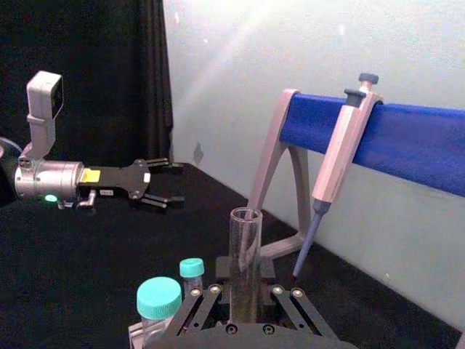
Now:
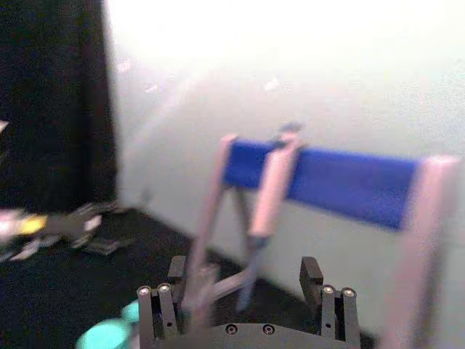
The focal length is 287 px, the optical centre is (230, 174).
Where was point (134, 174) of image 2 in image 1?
[186, 132]
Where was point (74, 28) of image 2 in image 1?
out of view
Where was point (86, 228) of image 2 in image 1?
[144, 180]
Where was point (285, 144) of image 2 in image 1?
[359, 98]
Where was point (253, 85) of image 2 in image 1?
[319, 31]
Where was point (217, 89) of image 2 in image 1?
[276, 38]
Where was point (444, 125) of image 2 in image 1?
out of view
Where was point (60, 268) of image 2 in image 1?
[119, 218]
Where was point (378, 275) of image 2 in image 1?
[454, 253]
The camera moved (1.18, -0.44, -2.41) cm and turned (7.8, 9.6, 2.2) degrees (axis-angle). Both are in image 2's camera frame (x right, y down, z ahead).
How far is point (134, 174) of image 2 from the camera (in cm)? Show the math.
In image 1: (186, 132)
Lens distortion: small
With the camera's turn undone = (186, 132) rotated by (-7.8, -9.6, -2.2) degrees = (135, 173)
Disparity in x = 135 - 134 = 1 px, too small to triangulate
Depth ~ 95.5 cm
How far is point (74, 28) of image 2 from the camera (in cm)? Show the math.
In image 1: out of view, so can't triangulate
Depth ~ 92.0 cm
